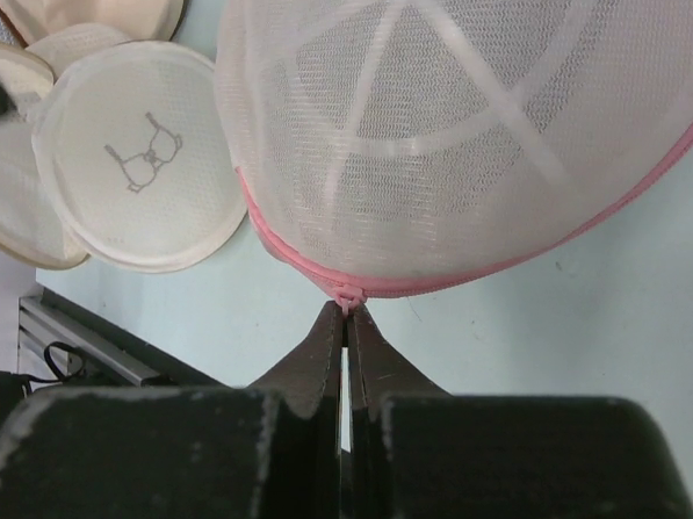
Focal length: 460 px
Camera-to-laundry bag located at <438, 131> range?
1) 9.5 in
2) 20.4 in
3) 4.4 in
3
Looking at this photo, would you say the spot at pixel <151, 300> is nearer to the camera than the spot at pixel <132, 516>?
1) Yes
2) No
2
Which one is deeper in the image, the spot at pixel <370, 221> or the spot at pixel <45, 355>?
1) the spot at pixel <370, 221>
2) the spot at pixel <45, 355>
2
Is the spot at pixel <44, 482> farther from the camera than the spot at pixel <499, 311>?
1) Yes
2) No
2
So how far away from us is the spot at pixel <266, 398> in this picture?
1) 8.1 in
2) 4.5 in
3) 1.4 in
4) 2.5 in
3
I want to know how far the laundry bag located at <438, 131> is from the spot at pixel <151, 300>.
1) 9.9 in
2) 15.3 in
2
